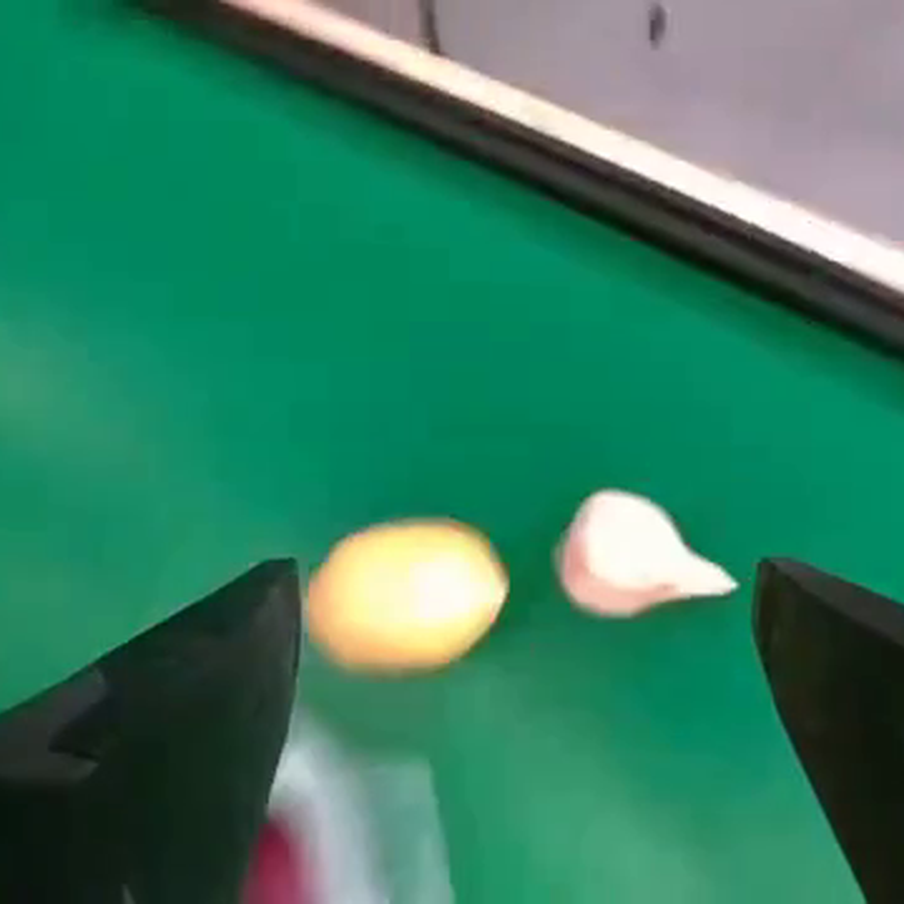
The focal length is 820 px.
Q1. If you push the garlic bulb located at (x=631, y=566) sideways from its right side, as seen from the camera, does it move away from the gripper or toward the gripper?
(A) away from the gripper
(B) toward the gripper
A1. (B)

Q2. If the image were spun half a turn in its own plane, would the garlic bulb lie to the left or right of the pale yellow potato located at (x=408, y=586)?
(A) left
(B) right
A2. (A)

